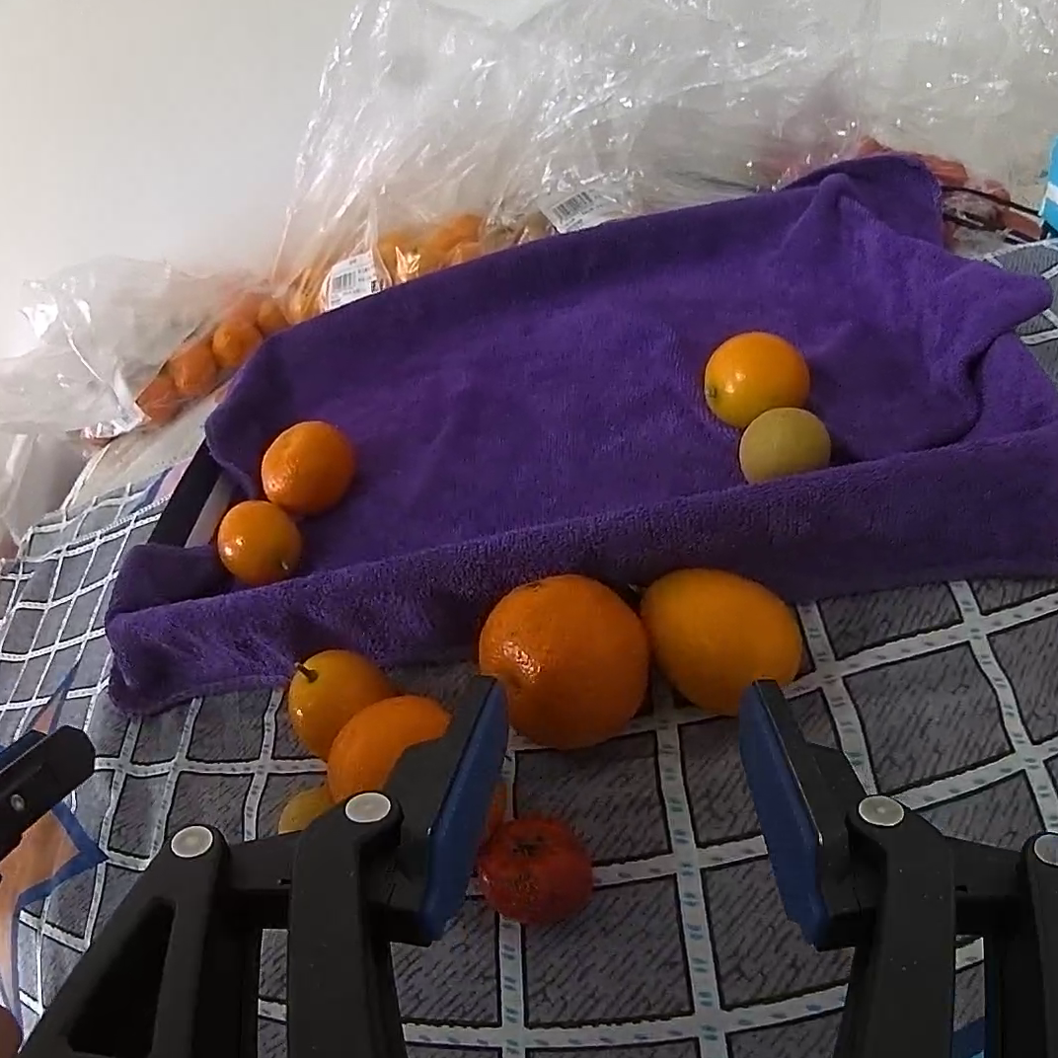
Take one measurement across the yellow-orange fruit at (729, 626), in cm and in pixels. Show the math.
Real span ~ 3.2 cm
Edges: (659, 669), (778, 597)
Span in pixels = sqrt((778 - 659)**2 + (669 - 597)**2) = 139 px
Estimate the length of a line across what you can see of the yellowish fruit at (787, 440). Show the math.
Real span ~ 2.6 cm
Edges: (738, 452), (827, 431)
Span in pixels = sqrt((827 - 738)**2 + (452 - 431)**2) = 91 px
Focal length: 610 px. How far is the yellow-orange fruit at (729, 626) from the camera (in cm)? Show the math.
Distance = focal length * real span / span in pixels = 610 * 3.2 / 139 = 14.0 cm
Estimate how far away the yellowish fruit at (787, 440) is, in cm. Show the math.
Distance = focal length * real span / span in pixels = 610 * 2.6 / 91 = 17.4 cm
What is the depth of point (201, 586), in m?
0.204
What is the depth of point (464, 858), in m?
0.077
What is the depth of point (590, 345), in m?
0.259
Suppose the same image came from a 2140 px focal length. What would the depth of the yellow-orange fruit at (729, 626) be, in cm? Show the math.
Distance = focal length * real span / span in pixels = 2140 * 3.2 / 139 = 49.3 cm
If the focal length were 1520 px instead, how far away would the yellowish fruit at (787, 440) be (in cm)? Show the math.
Distance = focal length * real span / span in pixels = 1520 * 2.6 / 91 = 43.4 cm
